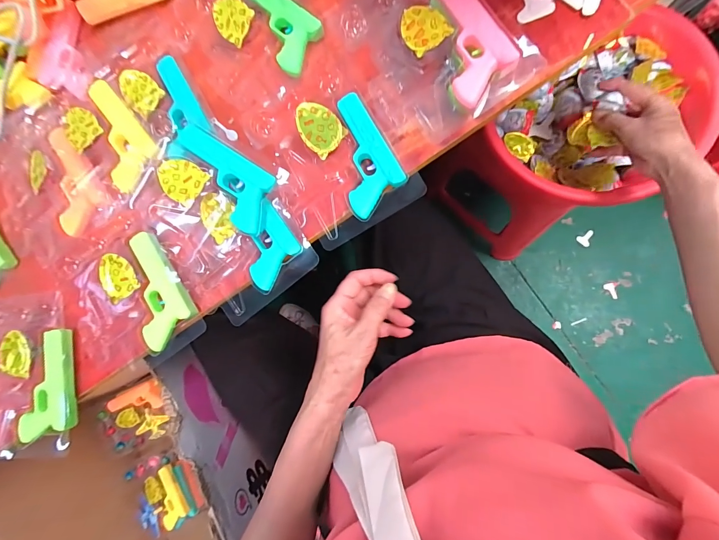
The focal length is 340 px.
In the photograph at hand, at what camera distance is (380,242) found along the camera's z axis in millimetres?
490

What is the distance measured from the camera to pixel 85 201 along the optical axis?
1.222 feet

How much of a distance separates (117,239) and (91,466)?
0.61m

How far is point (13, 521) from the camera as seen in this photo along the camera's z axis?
1.850 feet

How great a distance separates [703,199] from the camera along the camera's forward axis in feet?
1.17

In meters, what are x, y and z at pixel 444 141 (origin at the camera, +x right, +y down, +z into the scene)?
(0.085, -0.129, 0.339)

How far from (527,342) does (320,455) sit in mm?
259

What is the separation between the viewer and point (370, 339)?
319 mm

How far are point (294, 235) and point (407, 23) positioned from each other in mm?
231

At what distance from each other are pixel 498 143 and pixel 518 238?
14.37 inches

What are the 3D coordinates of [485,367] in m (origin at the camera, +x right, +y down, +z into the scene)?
(0.131, 0.101, 0.352)

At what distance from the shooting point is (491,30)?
301 mm

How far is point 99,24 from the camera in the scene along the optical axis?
0.42 m

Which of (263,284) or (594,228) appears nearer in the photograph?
(263,284)

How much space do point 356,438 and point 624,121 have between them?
0.50 m

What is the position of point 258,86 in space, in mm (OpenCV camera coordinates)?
(-111, -201, 372)

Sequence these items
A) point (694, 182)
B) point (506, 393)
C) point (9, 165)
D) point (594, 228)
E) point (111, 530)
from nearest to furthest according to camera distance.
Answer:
point (506, 393), point (694, 182), point (9, 165), point (111, 530), point (594, 228)

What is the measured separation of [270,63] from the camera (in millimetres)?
373

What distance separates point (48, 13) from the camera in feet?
1.27

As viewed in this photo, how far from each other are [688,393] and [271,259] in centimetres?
35.3

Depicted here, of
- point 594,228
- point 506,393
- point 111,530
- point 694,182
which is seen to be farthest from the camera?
point 594,228

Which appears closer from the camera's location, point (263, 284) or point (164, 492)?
point (263, 284)

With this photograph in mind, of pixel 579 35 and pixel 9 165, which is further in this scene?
pixel 9 165
